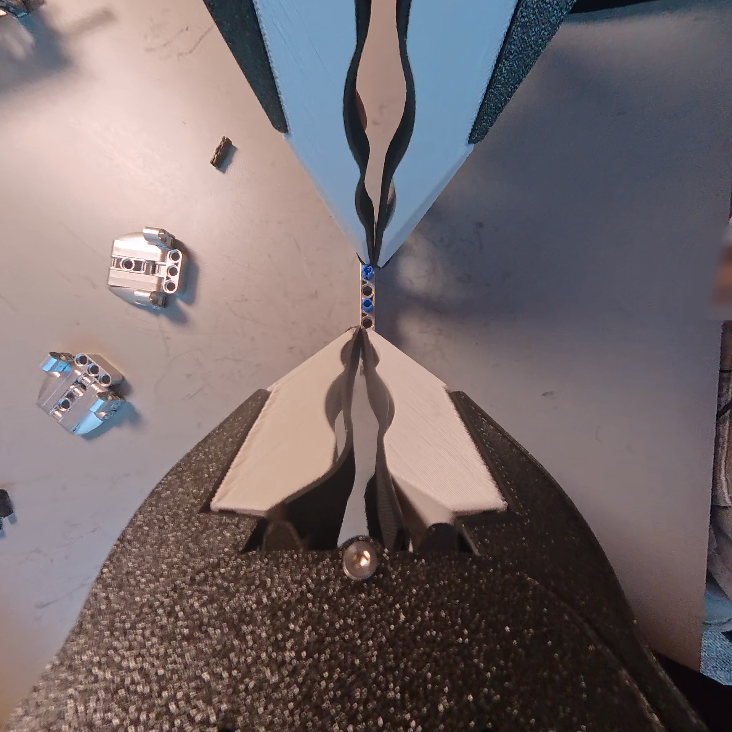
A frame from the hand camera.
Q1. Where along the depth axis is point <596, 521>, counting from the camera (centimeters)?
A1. About 16.7 cm

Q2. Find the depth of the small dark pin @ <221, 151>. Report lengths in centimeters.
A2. About 16.5 cm

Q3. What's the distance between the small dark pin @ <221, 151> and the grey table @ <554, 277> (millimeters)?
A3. About 193 mm

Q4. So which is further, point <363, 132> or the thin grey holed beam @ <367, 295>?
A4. The thin grey holed beam @ <367, 295>

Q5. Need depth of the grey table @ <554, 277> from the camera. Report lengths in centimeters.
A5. About 16.7 cm

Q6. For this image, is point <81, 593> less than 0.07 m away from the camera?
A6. No

